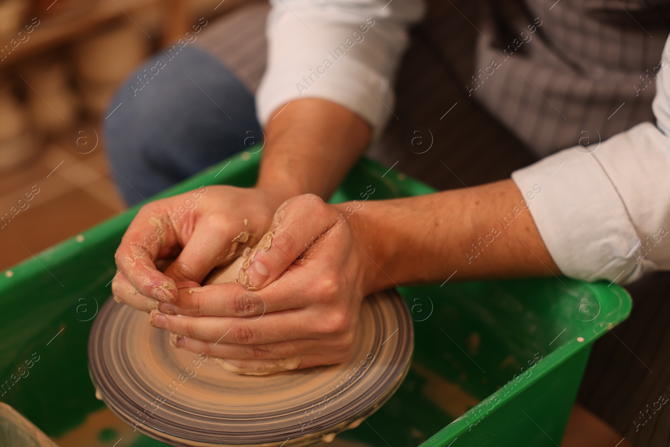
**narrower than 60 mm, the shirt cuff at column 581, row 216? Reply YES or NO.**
NO

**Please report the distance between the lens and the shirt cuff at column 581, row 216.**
Roughly 766 mm

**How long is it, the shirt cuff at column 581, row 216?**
Roughly 130 mm

